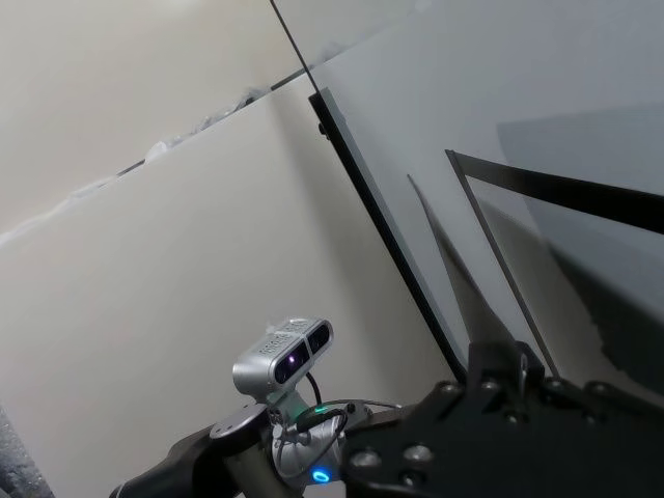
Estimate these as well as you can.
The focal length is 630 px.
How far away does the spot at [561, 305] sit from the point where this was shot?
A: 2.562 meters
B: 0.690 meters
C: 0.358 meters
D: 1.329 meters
C

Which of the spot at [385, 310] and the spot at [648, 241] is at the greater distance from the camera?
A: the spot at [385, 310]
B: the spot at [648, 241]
A

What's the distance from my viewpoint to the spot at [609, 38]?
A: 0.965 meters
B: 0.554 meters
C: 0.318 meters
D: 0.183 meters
D

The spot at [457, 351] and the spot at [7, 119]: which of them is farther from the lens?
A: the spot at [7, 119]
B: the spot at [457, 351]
A

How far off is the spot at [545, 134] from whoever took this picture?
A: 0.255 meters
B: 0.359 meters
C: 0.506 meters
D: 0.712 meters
A

